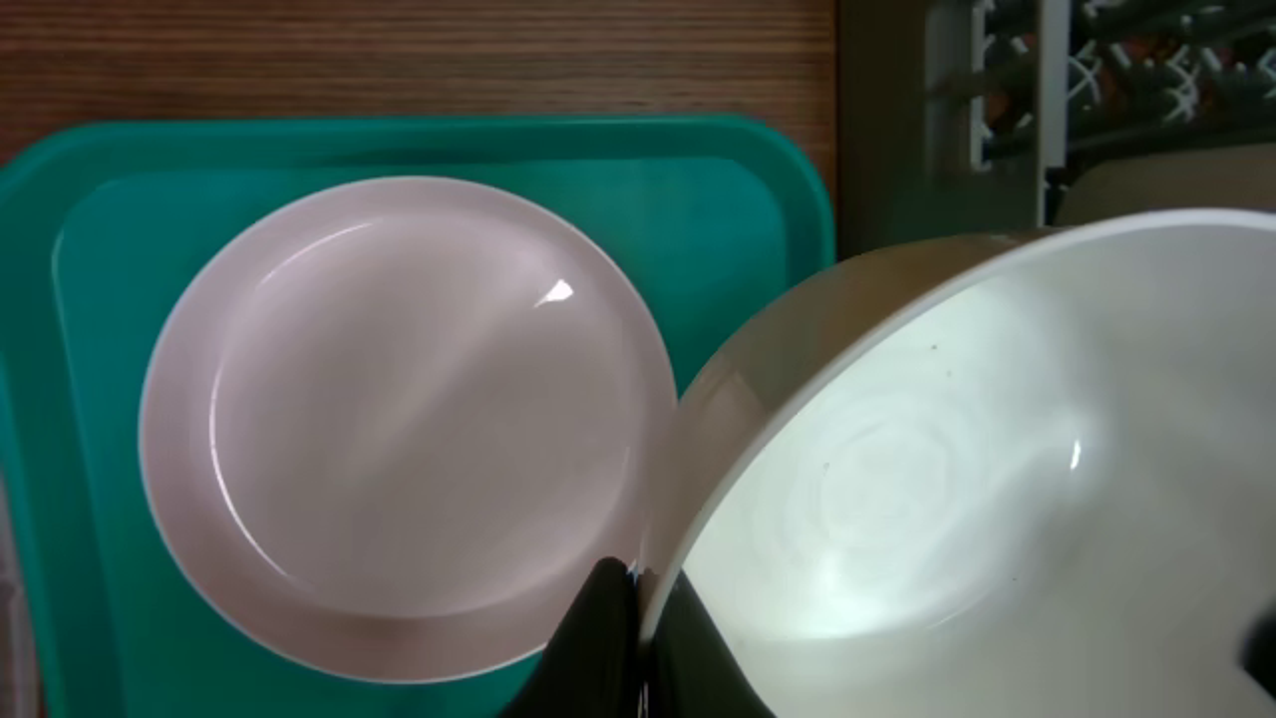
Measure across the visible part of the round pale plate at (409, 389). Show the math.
Actual size: about 18.4 cm
Edges: (336, 674), (465, 181)
Apparent size = sqrt((465 - 336)^2 + (674 - 181)^2) = 510 px
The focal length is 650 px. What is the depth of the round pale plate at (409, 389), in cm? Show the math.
Distance from the camera = focal length * actual size / apparent size = 650 * 18.4 / 510 = 23.5 cm
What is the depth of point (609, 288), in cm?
24.6
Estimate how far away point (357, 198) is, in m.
0.223
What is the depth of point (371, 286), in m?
0.236
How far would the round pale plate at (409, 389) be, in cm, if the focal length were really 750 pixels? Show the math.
Distance from the camera = focal length * actual size / apparent size = 750 * 18.4 / 510 = 27.1 cm
